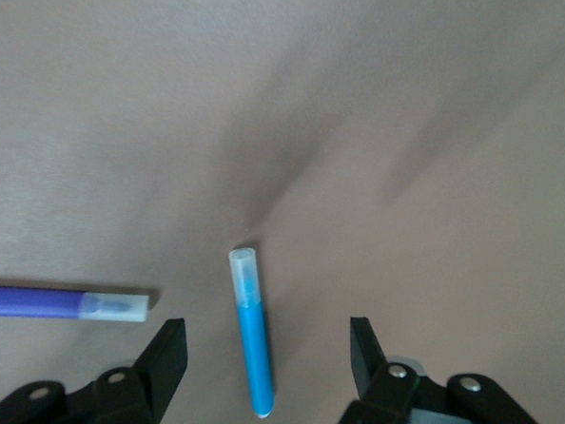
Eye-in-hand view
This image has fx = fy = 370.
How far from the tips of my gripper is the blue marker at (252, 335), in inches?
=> 2.9 in.
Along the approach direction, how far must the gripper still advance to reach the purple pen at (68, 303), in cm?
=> 3.7 cm.
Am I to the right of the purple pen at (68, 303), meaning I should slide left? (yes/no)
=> Yes.
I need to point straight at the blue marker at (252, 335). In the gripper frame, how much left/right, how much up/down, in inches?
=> Left by 0.5 in, down by 1.4 in.
